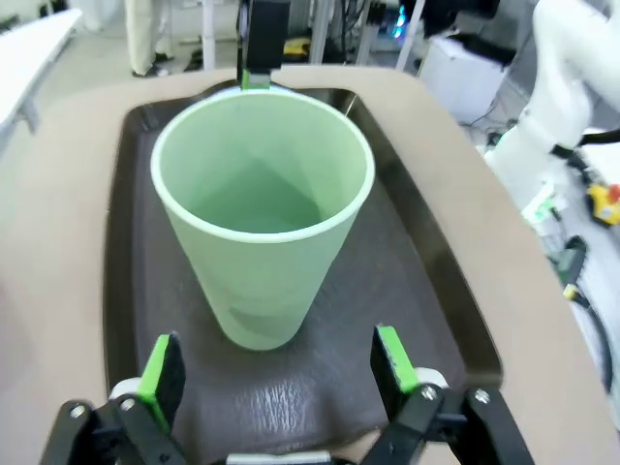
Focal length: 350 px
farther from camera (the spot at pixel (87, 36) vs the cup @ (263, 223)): the spot at pixel (87, 36)
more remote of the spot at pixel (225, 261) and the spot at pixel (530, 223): the spot at pixel (530, 223)
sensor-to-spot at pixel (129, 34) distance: 1.645 metres
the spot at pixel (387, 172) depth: 0.361 metres
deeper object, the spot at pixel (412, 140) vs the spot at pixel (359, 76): the spot at pixel (359, 76)
